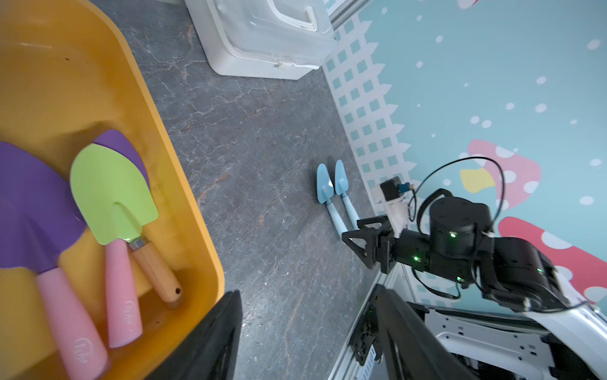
Question: Which half of the photo should I crop off to keep the shovel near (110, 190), left or right?
Answer: right

Question: In a y-up frame laid over the photo, is the y component of the offset vector from the shovel toward the wooden handle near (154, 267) negative or positive?
Answer: negative

Question: Starting from the centre of the picture, which direction leads away from the shovel, right or left?
Answer: right

